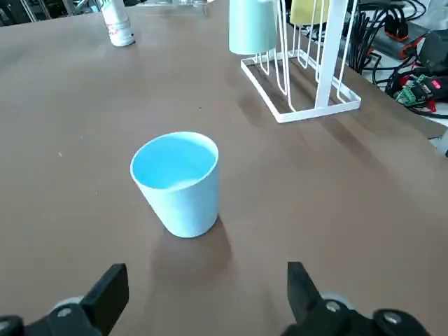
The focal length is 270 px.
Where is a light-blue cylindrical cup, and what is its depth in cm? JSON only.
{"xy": [175, 167], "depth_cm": 28.9}
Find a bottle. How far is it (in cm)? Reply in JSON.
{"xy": [117, 21], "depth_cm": 70.6}
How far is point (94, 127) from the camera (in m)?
0.446
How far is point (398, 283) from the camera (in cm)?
21.9
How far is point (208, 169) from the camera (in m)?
0.276
